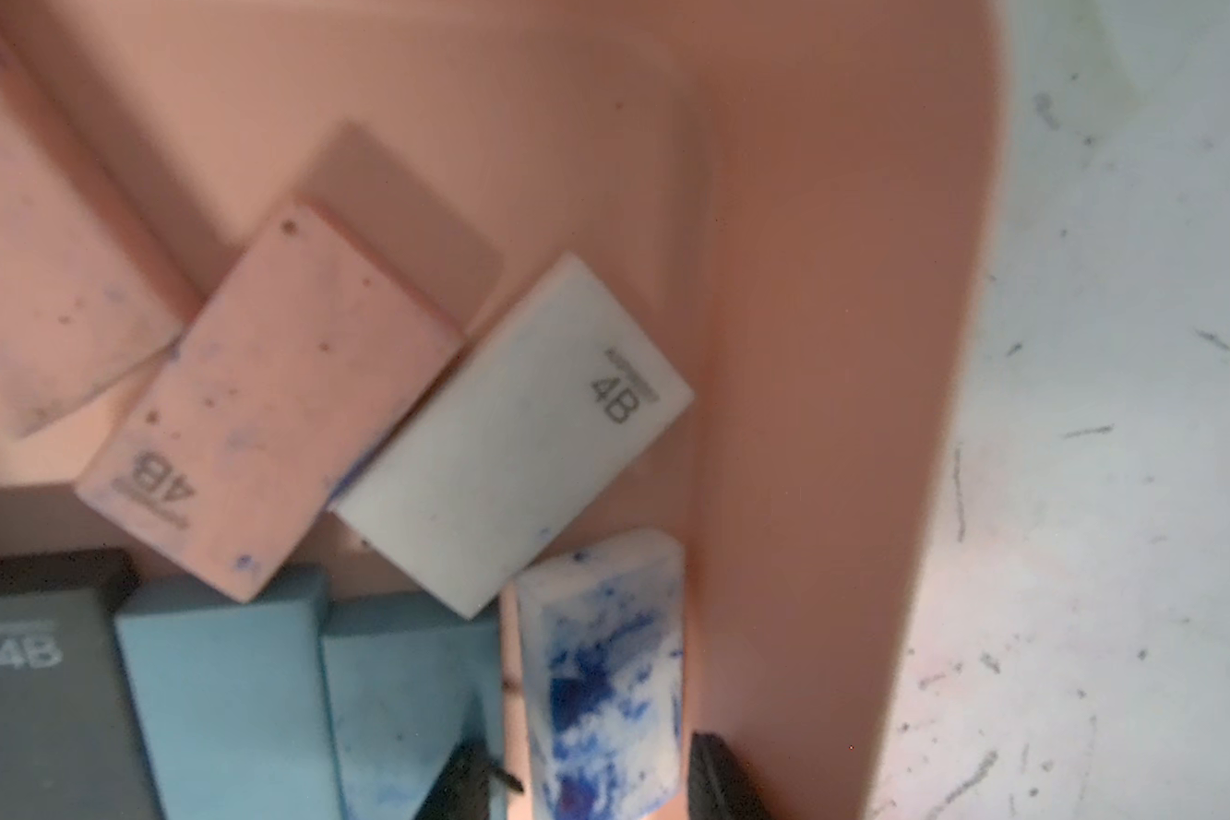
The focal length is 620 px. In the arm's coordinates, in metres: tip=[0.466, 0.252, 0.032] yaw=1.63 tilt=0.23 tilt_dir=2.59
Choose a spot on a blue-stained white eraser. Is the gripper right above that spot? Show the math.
Blue-stained white eraser: pixel (598, 603)
Where the gripper would land: (574, 762)
Error right in the picture: about 0.003 m
Error up in the picture: about 0.025 m
Picture right, in the arm's axes = (cos(yaw), sin(yaw)) = (cos(1.63), sin(1.63)) = (-0.059, 0.998)
Picture up, in the arm's axes = (-sin(yaw), cos(yaw)) = (-0.998, -0.059)
Move = error right * picture right + error up * picture up = 0.003 * (-0.059, 0.998) + 0.025 * (-0.998, -0.059) = (-0.025, 0.002) m
New position = tip + move = (0.466, 0.252) + (-0.025, 0.002) = (0.441, 0.254) m
Length of the move = sqrt((-0.025)^2 + 0.002^2) = 0.025 m
Lined up (within 0.02 m)? 0.025 >= 0.02, so no
